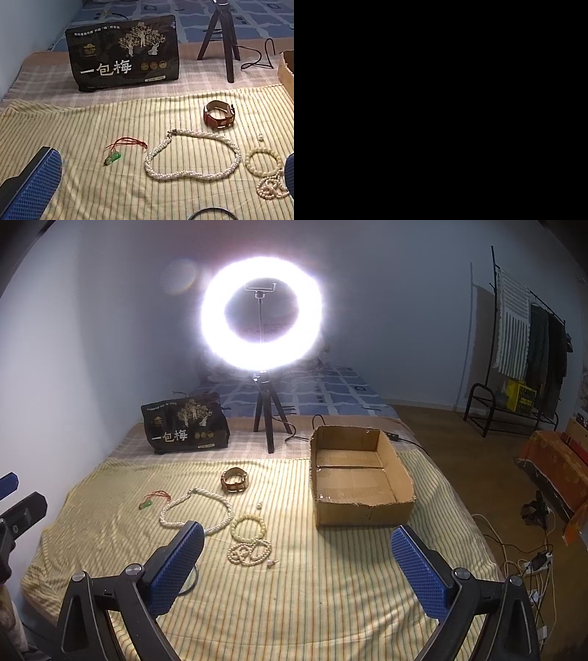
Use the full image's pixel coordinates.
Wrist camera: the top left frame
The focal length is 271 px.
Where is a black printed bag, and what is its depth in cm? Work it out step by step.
Pixel: (123, 57)
Edge pixels: (69, 61), (178, 46)
Size in pixels = sqrt((178 - 69)^2 + (61 - 46)^2) = 110 px
Actual size ≈ 24.0 cm
Distance from the camera = focal length * actual size / size in pixels = 271 * 24.0 / 110 = 59.1 cm
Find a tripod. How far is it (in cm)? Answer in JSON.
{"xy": [223, 22], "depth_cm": 59.7}
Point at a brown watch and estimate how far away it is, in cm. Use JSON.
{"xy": [218, 114], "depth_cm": 50.5}
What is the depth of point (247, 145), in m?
0.427
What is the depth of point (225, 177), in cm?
37.3
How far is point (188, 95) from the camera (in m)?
0.553
